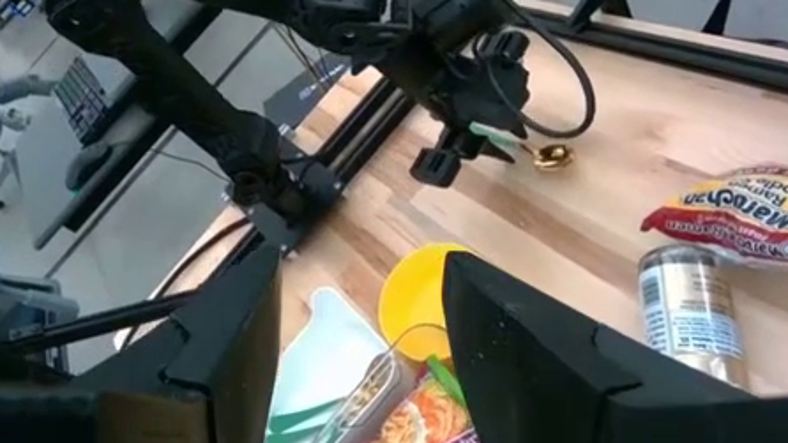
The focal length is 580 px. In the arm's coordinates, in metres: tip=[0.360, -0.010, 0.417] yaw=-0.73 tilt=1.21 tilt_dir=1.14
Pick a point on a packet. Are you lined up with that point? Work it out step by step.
Packet: at (776, 216)
Where the gripper would land, going straight down: below the picture
Offset right in the picture ~ 0.120 m
Offset up in the picture ~ 0.190 m
Picture right, in the arm's axes = (cos(yaw), sin(yaw)) = (cos(-0.73), sin(-0.73)) = (0.745, -0.667)
Picture up, in the arm's axes = (-sin(yaw), cos(yaw)) = (0.667, 0.745)
Move = offset right * picture right + offset up * picture up = 0.120 * (0.745, -0.667) + 0.190 * (0.667, 0.745) = (0.216, 0.062) m
New position = tip + move = (0.360, -0.010) + (0.216, 0.062) = (0.576, 0.052) m
Length of the move = sqrt(0.216**2 + 0.062**2) = 0.225 m
Lined up (within 0.02 m)? 0.225 >= 0.02, so no
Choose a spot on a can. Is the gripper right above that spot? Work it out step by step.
Can: at (693, 334)
Where the gripper would land, going straight down: below the picture
Offset right in the picture ~ 0.040 m
Offset up in the picture ~ 0.128 m
Picture right, in the arm's axes = (cos(yaw), sin(yaw)) = (cos(-0.73), sin(-0.73)) = (0.745, -0.667)
Picture up, in the arm's axes = (-sin(yaw), cos(yaw)) = (0.667, 0.745)
Move = offset right * picture right + offset up * picture up = 0.040 * (0.745, -0.667) + 0.128 * (0.667, 0.745) = (0.115, 0.069) m
New position = tip + move = (0.360, -0.010) + (0.115, 0.069) = (0.475, 0.059) m
Length of the move = sqrt(0.115**2 + 0.069**2) = 0.134 m
Lined up (within 0.02 m)? 0.134 >= 0.02, so no
